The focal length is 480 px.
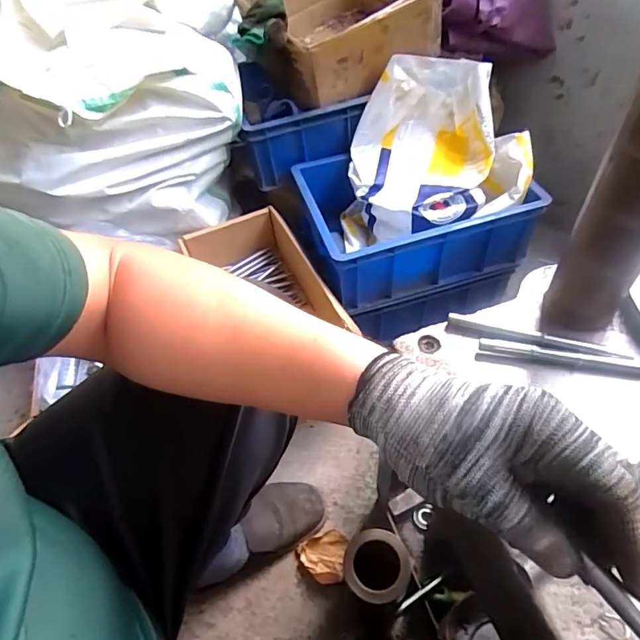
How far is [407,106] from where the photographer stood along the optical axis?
2.946ft

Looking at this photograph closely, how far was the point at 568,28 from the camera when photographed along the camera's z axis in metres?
1.054

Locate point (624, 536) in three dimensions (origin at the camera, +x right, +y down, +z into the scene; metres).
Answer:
(0.139, 0.099, 0.221)

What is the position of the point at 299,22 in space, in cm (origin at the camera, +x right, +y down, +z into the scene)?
(-4.5, -64.1, 104.2)

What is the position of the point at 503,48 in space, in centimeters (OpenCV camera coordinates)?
(40.4, -59.7, 106.4)

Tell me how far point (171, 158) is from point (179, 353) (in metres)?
0.614

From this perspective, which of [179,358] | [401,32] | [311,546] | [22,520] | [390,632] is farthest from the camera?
[401,32]

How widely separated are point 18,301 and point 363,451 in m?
0.672

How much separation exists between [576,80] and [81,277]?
46.22 inches

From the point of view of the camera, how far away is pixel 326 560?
0.752 metres

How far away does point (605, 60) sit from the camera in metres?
1.022

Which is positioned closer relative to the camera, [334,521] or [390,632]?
[390,632]

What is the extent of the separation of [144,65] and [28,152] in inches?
9.49

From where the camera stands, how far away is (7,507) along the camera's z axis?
10.97 inches

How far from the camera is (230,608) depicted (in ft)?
2.390

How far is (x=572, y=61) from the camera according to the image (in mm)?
1089

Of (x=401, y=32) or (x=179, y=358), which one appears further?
(x=401, y=32)

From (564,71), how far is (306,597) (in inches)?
47.82

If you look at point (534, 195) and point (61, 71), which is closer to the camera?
point (61, 71)

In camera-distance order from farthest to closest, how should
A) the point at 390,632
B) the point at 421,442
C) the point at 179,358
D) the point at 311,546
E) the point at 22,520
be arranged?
1. the point at 311,546
2. the point at 390,632
3. the point at 179,358
4. the point at 22,520
5. the point at 421,442

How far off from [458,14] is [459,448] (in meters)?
1.006

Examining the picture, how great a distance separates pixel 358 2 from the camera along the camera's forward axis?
1.049 m

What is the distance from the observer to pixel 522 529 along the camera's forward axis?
0.237 m
